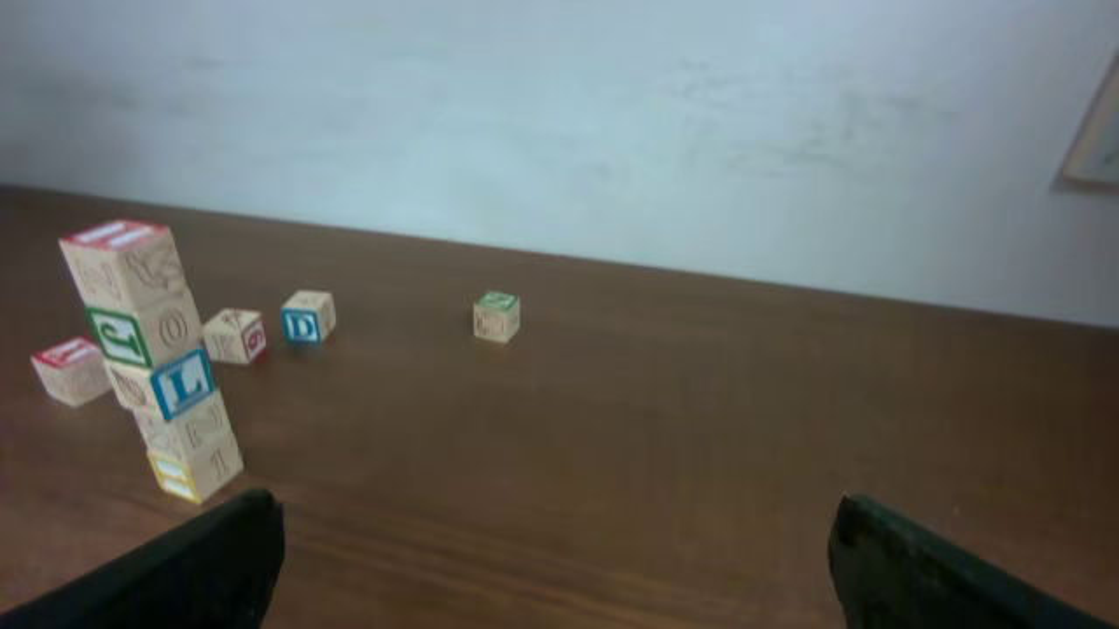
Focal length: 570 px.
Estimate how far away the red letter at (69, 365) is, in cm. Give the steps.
Real span ≈ 4.4 cm
Edges: (60, 343), (84, 403)
Apparent span = √((84 − 60)² + (403 − 343)²) = 65 px
Distance from the camera = focal length × real span ÷ apparent span = 570 × 4.4 ÷ 65 = 38.6 cm
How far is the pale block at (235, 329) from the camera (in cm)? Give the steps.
Real span ≈ 4.3 cm
Edges: (235, 308), (235, 364)
Apparent span = 364 − 308 = 56 px
Distance from the camera = focal length × real span ÷ apparent span = 570 × 4.3 ÷ 56 = 43.8 cm
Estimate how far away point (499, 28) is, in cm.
54.4
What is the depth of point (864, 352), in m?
0.494
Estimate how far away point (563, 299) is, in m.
0.549
